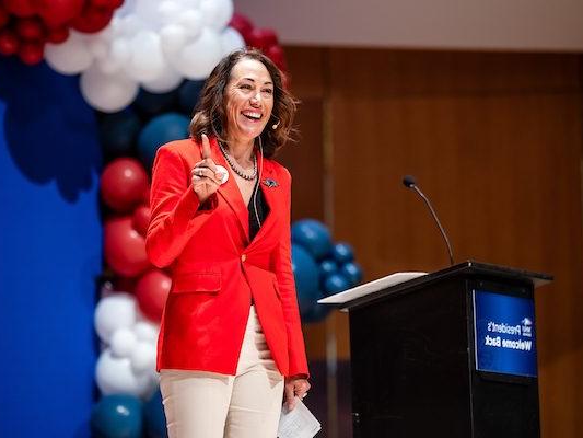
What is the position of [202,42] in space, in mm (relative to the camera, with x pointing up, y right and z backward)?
(813, -408, -9888)

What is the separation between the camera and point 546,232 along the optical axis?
14.7 metres

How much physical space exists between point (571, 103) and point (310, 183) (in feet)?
6.20

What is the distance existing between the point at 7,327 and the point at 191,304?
438 centimetres

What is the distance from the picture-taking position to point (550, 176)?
14.7 meters

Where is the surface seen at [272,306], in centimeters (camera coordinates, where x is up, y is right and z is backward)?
(-21, -5, -525)

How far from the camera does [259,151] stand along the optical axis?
5.60 meters

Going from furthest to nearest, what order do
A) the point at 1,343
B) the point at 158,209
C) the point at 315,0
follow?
the point at 315,0 > the point at 1,343 > the point at 158,209

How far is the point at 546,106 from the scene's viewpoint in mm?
14807

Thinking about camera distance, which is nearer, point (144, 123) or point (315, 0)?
point (144, 123)

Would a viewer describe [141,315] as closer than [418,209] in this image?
Yes

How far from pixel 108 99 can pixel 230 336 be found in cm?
498

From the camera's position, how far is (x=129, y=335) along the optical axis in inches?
385

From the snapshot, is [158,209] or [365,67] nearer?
[158,209]

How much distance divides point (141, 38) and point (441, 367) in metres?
4.03

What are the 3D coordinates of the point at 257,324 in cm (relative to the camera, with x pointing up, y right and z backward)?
(-25, -8, -518)

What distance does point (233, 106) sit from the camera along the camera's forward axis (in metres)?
5.35

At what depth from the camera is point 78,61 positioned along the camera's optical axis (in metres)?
9.50

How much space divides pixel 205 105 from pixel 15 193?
13.3 feet

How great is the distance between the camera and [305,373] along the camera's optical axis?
5422 mm

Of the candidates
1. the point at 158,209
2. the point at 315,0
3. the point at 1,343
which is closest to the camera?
the point at 158,209

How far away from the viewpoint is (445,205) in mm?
14741

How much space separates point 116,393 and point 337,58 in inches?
219
